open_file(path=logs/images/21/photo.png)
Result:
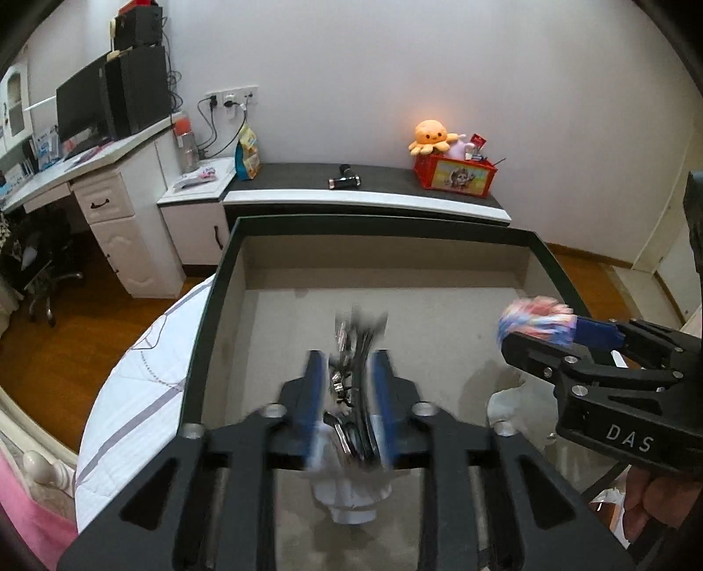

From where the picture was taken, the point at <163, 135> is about 80.2 cm away.
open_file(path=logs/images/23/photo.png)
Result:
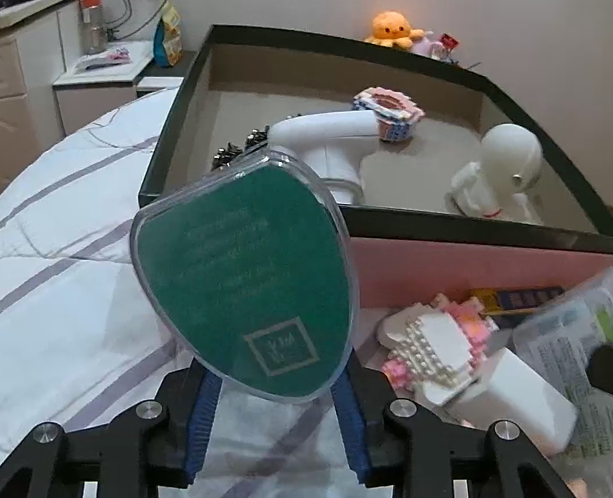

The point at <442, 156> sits 27.4 cm from the camera.
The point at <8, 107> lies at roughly 72.0 cm from the camera.
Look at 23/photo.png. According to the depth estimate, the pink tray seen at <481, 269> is 15.4 cm from the camera.
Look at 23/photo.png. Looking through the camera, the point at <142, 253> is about 7.1 cm away.
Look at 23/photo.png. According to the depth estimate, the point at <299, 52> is 28.3 cm from the camera.
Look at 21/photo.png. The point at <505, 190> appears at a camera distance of 126.8 cm.
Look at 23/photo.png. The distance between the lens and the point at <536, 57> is 121.0 cm.
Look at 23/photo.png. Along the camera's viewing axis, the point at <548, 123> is 146.4 cm out.
